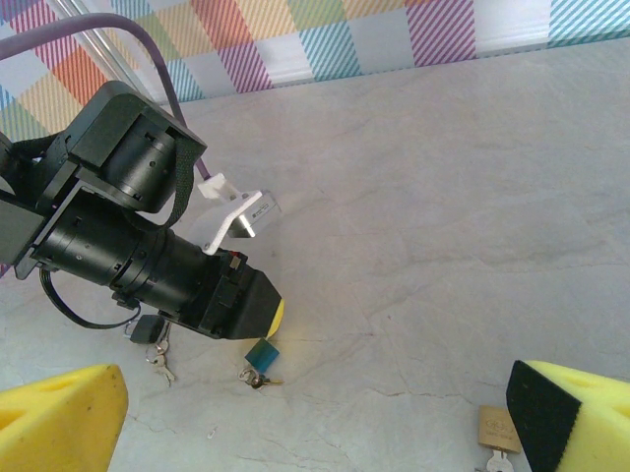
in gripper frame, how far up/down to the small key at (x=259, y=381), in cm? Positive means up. -18.9
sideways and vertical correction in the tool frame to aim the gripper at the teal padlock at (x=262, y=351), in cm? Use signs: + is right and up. [-4.6, -17.2]
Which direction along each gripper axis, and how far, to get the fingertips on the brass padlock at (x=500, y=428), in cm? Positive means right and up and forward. [12.1, -14.7, 10.0]
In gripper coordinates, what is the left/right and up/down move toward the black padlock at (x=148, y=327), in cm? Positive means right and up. [-17.6, -19.6]
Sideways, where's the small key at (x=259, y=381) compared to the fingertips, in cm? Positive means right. -4.7
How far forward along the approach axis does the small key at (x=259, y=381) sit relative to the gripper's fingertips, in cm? 17.9
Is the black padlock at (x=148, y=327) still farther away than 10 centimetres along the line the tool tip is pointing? yep
